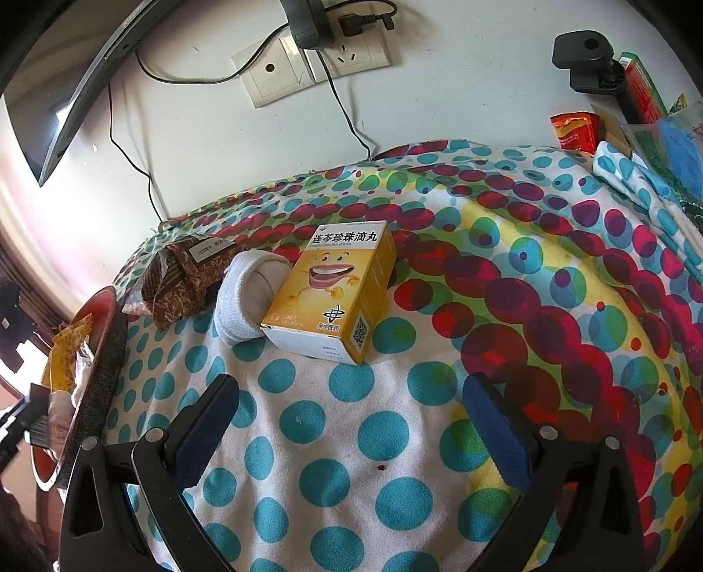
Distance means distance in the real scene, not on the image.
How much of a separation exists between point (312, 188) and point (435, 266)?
7.84 inches

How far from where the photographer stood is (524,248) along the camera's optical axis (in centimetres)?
14.2

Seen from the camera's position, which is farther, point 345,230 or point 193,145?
point 193,145

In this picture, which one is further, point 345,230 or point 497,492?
point 345,230

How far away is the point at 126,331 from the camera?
0.24 meters

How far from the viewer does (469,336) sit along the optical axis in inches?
5.05

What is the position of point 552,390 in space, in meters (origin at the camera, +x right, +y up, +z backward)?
(0.094, -0.042, -0.095)

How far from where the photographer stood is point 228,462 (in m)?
0.12

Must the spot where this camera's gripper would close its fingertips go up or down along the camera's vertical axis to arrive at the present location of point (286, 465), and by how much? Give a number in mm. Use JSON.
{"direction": "down", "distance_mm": 45}

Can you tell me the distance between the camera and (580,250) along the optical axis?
0.428ft

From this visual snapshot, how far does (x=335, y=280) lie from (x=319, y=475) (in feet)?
0.32

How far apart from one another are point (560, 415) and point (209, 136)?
454mm

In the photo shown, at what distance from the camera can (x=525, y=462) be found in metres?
0.05

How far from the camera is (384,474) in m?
0.10

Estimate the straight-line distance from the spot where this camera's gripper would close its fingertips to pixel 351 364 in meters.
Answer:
0.009

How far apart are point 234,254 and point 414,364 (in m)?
0.17

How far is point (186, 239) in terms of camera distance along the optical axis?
19.6 centimetres

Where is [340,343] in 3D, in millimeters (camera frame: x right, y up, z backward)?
(-5, -20, -121)

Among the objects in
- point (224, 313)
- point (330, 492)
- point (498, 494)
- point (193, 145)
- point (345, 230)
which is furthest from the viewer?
point (193, 145)

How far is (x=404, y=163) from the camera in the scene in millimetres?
270

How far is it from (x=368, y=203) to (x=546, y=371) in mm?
200

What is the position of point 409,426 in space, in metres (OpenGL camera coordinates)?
(0.026, -0.057, -0.109)

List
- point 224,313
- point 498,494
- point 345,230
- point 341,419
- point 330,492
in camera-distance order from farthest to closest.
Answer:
point 345,230, point 224,313, point 341,419, point 330,492, point 498,494

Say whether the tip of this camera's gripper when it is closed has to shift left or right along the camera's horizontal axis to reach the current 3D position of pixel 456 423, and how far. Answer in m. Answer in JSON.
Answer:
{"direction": "right", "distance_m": 0.045}

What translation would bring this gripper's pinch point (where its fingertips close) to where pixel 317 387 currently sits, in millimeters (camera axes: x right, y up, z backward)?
(-18, -10, -8)

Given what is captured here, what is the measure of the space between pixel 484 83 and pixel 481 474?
343 mm

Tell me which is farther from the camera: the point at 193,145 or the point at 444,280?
the point at 193,145
